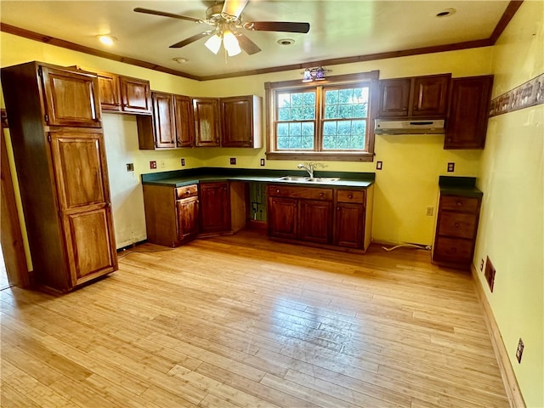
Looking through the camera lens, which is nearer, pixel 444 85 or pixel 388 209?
pixel 444 85

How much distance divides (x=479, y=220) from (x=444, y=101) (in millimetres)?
1396

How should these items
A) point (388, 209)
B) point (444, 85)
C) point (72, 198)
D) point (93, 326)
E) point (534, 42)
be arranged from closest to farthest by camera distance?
point (534, 42) < point (93, 326) < point (72, 198) < point (444, 85) < point (388, 209)

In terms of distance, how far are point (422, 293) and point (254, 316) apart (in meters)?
1.63

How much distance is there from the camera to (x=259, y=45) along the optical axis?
3379mm

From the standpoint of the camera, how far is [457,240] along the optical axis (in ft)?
10.8

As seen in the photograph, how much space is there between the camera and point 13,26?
2.78 meters

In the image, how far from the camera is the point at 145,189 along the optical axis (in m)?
4.24

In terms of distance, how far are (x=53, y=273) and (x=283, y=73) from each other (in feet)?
12.5

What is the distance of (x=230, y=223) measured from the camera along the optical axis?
4703 mm

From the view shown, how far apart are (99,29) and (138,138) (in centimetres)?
148

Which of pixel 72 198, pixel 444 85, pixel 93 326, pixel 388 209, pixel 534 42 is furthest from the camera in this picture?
pixel 388 209

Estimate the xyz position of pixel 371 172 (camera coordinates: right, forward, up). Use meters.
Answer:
(1.38, 4.05, 0.44)

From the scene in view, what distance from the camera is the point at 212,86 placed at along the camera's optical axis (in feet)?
16.3

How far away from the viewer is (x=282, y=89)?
448cm

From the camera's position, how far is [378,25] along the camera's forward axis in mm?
2830

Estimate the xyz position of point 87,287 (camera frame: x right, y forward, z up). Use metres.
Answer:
(-1.90, 3.03, -0.86)

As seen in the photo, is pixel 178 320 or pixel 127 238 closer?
pixel 178 320

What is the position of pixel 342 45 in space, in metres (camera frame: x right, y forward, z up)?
(0.81, 3.41, 1.84)

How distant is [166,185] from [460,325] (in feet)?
11.9

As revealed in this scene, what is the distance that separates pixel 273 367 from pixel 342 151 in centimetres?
310

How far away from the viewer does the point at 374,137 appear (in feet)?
12.9

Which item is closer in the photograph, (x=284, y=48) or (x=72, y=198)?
(x=72, y=198)
